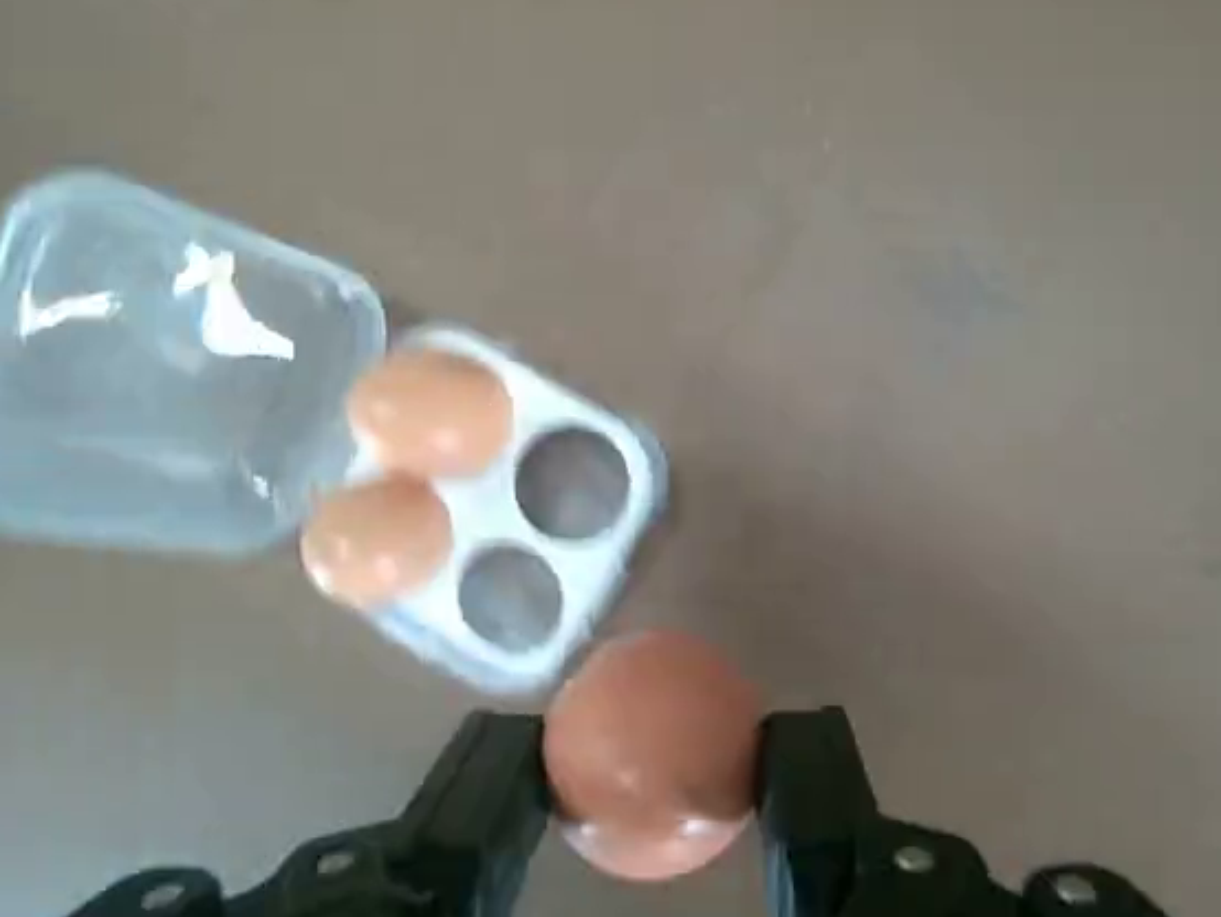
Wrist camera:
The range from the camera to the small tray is 30.9 centimetres.
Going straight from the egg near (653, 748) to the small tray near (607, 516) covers 19.0 centimetres.
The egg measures 3.1 centimetres across.
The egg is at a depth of 12.3 centimetres.
